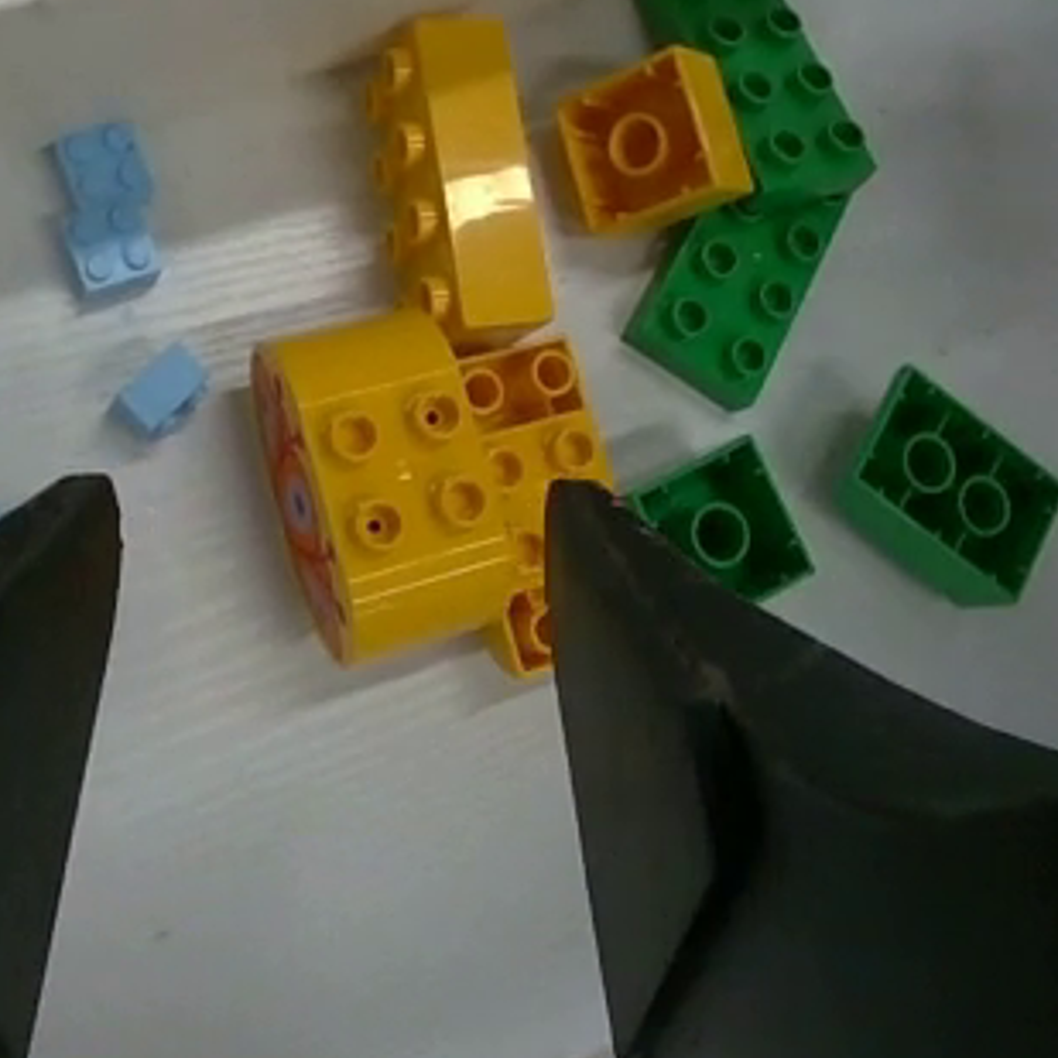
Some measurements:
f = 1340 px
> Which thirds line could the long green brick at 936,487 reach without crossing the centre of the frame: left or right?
Right.
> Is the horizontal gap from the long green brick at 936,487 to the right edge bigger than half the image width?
No.
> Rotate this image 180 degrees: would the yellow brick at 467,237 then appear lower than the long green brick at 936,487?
Yes.
